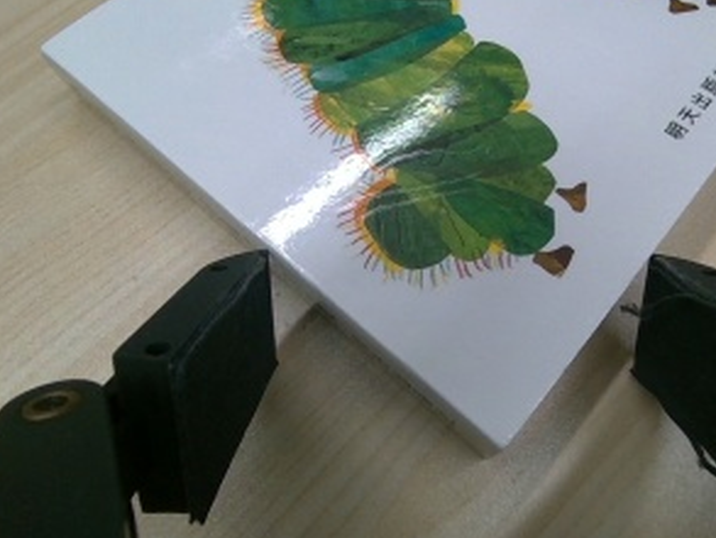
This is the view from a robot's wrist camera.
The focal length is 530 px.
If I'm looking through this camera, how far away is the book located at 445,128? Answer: roughly 9.9 cm
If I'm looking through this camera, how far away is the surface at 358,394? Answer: roughly 10.6 cm
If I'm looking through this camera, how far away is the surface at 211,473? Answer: roughly 7.1 cm
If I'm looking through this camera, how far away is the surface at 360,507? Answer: roughly 9.8 cm
